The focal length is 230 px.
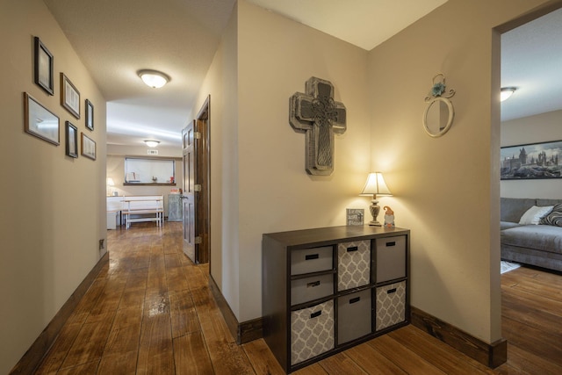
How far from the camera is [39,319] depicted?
4.72ft

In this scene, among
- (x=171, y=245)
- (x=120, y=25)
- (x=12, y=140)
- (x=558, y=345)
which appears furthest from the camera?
(x=171, y=245)

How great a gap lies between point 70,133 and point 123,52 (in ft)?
3.10

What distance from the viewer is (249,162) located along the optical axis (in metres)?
1.61

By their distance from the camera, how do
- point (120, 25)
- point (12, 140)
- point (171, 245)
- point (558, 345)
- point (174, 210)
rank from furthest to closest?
point (174, 210), point (171, 245), point (120, 25), point (558, 345), point (12, 140)

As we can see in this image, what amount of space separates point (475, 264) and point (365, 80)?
1.74 metres

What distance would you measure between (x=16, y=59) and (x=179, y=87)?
1.91 metres

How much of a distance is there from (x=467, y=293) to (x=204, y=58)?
2.99 meters

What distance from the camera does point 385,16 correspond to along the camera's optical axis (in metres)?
1.75

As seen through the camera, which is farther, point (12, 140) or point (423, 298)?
point (423, 298)

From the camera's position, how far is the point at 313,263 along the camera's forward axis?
142 cm

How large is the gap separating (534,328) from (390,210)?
1.30m

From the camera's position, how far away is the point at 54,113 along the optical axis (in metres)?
1.74

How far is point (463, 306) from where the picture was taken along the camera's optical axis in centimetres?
150

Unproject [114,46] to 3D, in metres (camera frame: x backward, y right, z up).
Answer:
(-2.18, -1.58, 1.34)

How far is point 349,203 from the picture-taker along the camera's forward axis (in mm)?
2041

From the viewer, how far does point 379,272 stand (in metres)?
1.68

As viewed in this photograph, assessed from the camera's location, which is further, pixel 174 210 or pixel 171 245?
pixel 174 210

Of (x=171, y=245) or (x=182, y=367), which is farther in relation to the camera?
(x=171, y=245)

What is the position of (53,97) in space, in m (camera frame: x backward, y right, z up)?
(-1.72, -1.72, 0.67)

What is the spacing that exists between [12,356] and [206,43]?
250cm

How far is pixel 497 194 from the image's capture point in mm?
1428

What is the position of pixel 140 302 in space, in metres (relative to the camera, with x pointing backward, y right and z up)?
(-2.10, -1.29, -1.06)
